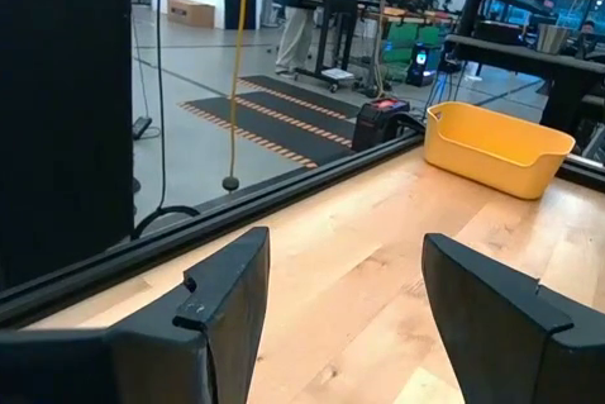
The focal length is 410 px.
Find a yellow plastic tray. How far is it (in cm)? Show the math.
Pixel: (470, 151)
Edge pixels: (427, 130), (556, 169)
Size in pixels = sqrt((556 - 427)^2 + (169 - 130)^2) = 135 px
Real size ≈ 18.3 cm
Distance from the camera = focal length * real size / size in pixels = 410 * 18.3 / 135 = 55.6 cm
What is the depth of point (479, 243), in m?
0.451
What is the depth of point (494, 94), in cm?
437.4
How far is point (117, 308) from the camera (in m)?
0.291
